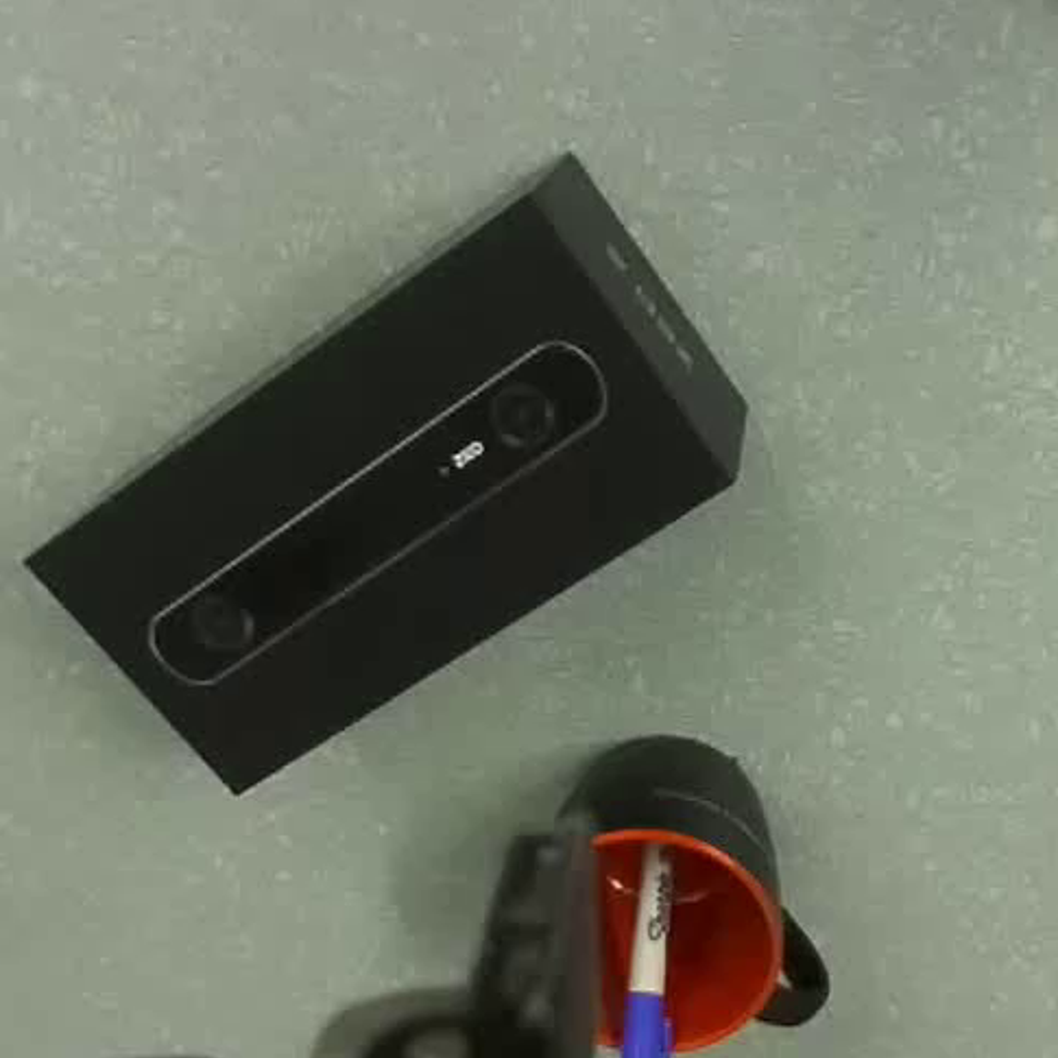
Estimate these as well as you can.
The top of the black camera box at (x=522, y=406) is 7.6cm above the table.
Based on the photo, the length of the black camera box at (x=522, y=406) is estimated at 21.0cm.
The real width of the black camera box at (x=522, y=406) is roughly 10.1cm.
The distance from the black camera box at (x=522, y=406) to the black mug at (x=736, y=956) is 21.4cm.
